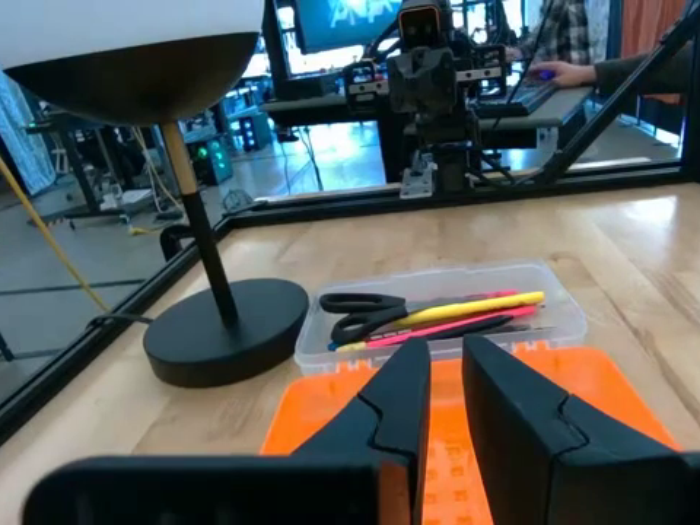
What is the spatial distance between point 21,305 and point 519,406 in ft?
10.98

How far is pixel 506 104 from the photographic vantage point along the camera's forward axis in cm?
98.0

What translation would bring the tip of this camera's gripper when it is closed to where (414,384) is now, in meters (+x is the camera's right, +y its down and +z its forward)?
(-0.010, 0.000, -0.029)

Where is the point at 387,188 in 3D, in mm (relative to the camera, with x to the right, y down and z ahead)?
(67, -128, 825)

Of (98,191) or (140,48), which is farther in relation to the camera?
(98,191)

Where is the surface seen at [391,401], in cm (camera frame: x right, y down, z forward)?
(0.7, 2.1, 7.2)

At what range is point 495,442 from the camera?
0.08 metres

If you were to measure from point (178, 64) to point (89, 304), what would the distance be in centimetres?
274.8

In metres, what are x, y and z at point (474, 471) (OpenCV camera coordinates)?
(0.072, 0.120, 0.264)

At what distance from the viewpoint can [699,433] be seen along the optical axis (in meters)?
0.26

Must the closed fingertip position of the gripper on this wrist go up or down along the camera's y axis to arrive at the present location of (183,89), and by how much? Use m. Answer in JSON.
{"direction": "up", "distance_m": 0.139}

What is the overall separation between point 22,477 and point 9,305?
303.8 centimetres

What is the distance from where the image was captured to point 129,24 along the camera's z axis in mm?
288

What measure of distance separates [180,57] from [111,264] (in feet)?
10.65

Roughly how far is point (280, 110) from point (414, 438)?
1.27 m

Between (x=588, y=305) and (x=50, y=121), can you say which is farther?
(x=50, y=121)

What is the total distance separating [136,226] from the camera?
3.80 m

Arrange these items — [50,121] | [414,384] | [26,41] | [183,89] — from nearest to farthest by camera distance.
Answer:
[414,384], [26,41], [183,89], [50,121]

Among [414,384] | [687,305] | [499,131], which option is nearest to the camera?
[414,384]

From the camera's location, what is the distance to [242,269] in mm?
630

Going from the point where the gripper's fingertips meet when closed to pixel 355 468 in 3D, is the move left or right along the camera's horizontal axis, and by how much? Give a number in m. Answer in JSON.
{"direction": "left", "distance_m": 0.021}

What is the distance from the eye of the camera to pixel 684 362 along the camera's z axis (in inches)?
12.65

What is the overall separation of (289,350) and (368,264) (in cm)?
19.0

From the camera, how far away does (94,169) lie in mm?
4139

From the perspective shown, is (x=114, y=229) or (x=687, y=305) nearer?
(x=687, y=305)

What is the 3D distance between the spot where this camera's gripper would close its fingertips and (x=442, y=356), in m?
0.26

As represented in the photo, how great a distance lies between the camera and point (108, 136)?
12.840 feet
